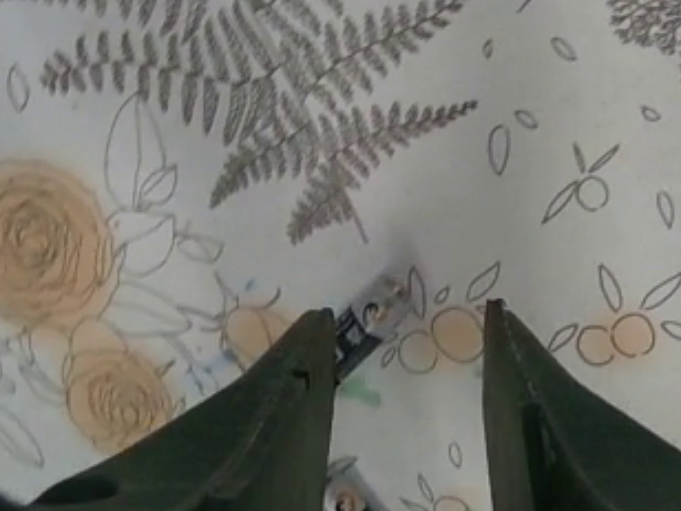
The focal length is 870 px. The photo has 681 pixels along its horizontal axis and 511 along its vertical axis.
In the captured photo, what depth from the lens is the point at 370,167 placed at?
181 mm

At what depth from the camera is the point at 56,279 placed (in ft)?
0.673

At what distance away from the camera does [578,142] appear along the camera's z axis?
17.0cm

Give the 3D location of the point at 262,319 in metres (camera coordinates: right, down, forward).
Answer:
(-0.017, 0.014, 0.196)

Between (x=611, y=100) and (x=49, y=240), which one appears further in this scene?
(x=49, y=240)

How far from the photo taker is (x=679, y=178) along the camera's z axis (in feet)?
0.549

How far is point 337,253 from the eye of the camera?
188 millimetres

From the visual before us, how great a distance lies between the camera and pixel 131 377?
0.208 metres

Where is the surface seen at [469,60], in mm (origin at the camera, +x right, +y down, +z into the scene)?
(26, -39, 171)

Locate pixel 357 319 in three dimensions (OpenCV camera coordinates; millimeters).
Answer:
(4, 14, 186)

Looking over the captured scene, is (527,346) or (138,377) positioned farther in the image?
(138,377)

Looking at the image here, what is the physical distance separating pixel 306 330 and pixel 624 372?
3.29 inches

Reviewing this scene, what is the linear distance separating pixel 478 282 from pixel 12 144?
108mm

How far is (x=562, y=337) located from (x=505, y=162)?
0.039 metres

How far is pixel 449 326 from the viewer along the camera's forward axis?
0.612 ft

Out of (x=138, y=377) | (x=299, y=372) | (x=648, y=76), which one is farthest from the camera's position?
(x=138, y=377)

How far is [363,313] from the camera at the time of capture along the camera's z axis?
0.613 feet

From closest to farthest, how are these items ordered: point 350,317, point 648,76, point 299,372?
point 299,372, point 648,76, point 350,317

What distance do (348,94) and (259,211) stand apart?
0.106 feet

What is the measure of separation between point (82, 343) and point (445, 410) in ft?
0.280

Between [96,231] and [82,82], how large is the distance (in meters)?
0.033

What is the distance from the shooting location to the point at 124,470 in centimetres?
8.3

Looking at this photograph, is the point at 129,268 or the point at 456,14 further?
the point at 129,268
